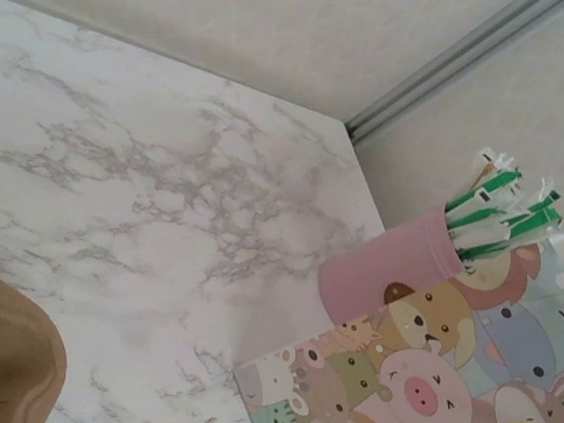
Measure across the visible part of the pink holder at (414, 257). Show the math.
True size ≈ 15.2 cm
Edge pixels: (321, 297), (450, 239)
Size in the image = √((450 - 321)² + (297 - 239)²) = 141 px
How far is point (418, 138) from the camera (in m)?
0.82
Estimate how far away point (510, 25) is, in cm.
70.1
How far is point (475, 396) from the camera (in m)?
0.32
